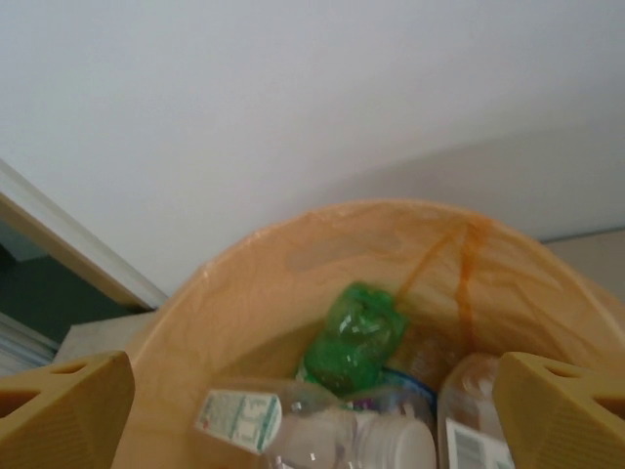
Operator: Would a small move of the gripper to the camera's left take it farther from the orange liner?
Options: yes | no
Robot: no
Operator: Tapping the crushed green bottle at [356, 337] on its left side as the camera sees it: will that move the crushed green bottle at [356, 337] away from the orange liner?
Options: yes | no
Robot: yes
